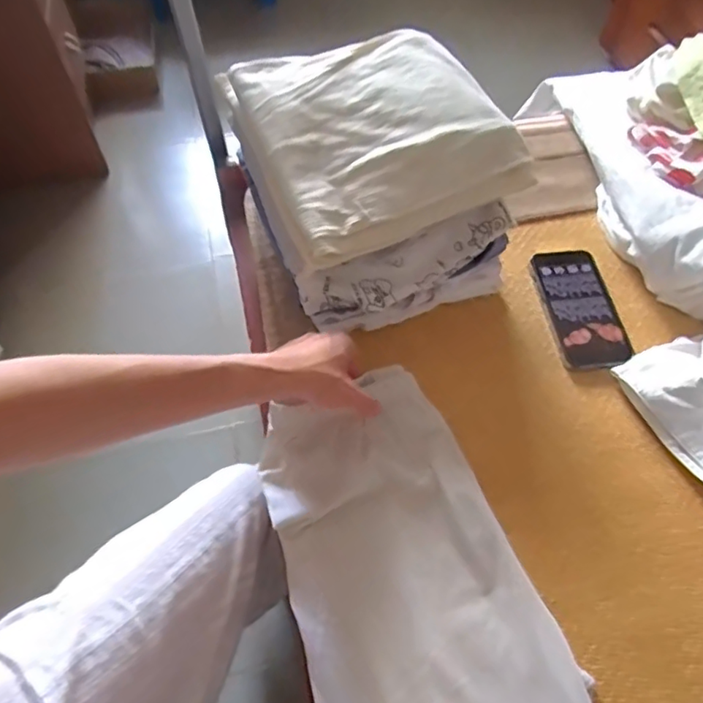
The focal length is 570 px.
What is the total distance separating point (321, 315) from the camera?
0.566 m

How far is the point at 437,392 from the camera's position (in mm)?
564

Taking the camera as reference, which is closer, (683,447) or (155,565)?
(155,565)

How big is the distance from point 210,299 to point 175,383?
3.045 ft

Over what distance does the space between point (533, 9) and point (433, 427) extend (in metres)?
1.564

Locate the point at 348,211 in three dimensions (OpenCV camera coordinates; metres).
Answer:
(-0.003, -0.125, 0.509)

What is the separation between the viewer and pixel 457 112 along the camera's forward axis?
1.688 feet

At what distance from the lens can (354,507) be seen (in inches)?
19.37

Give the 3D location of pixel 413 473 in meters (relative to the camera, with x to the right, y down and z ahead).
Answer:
(0.055, 0.108, 0.504)

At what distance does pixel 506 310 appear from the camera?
615 millimetres

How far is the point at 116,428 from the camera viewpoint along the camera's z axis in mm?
360

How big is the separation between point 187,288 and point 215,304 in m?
0.070

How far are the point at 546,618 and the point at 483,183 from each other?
36.5 centimetres

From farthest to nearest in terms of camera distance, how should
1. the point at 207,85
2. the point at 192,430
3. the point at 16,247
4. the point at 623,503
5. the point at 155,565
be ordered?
the point at 16,247 > the point at 192,430 > the point at 207,85 > the point at 623,503 > the point at 155,565

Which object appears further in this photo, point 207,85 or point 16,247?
point 16,247

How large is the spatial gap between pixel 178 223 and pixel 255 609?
0.957 meters

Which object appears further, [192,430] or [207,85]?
[192,430]

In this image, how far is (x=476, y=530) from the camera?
483 millimetres

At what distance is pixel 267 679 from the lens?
0.837 metres

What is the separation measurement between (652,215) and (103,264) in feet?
3.690

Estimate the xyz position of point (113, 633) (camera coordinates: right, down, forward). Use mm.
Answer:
(-177, 211, 425)

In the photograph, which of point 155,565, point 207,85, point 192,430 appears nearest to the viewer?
point 155,565

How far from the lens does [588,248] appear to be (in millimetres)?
656
